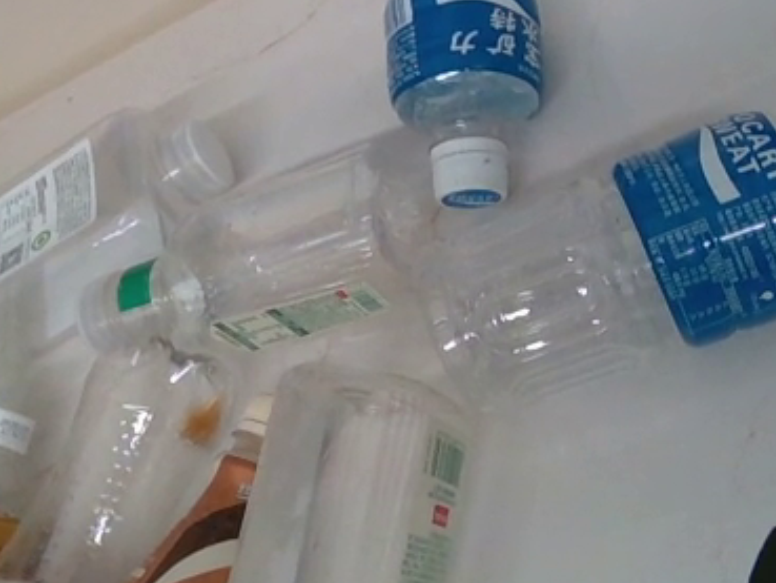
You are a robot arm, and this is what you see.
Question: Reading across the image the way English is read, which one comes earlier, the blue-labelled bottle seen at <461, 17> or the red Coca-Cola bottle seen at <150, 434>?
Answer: the red Coca-Cola bottle

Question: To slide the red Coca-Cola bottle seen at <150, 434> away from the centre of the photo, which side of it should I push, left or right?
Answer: right

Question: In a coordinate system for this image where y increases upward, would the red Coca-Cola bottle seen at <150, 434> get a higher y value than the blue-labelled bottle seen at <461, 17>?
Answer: no

